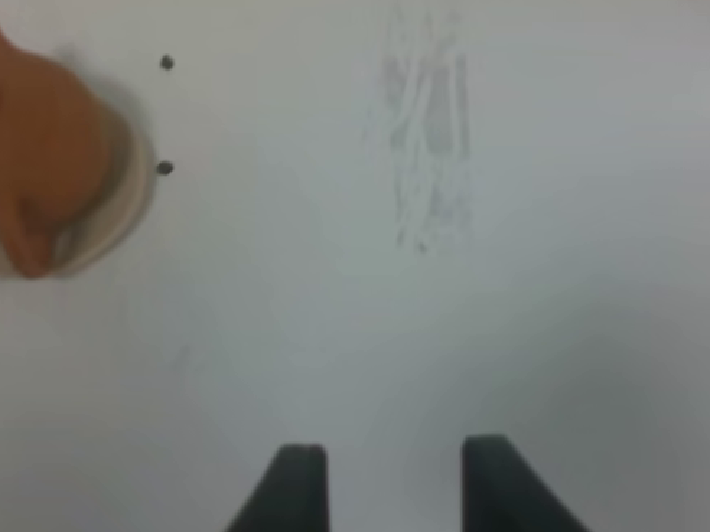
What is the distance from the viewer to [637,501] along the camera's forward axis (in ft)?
1.240

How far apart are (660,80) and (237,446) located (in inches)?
11.33

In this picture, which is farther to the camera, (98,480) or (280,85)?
(280,85)

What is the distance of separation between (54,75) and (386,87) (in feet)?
0.550

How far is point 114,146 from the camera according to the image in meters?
0.434

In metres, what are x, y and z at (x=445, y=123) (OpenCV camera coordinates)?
(0.047, -0.075, 0.458)

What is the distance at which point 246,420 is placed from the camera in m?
0.396

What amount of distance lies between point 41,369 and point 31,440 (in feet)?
0.107

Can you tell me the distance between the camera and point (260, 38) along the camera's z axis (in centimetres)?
48.3

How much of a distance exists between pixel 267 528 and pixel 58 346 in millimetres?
345

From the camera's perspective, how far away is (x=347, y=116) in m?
0.461

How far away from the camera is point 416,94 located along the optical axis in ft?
1.529

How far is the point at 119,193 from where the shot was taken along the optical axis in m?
0.435

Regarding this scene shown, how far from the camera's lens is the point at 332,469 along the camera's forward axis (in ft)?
1.268

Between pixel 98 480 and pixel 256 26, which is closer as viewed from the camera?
pixel 98 480

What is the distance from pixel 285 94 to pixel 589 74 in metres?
0.162

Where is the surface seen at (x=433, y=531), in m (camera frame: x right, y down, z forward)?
(0.033, 0.112, 0.375)

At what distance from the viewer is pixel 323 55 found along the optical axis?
1.568 feet

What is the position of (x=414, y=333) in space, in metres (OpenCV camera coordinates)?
(0.028, 0.032, 0.411)
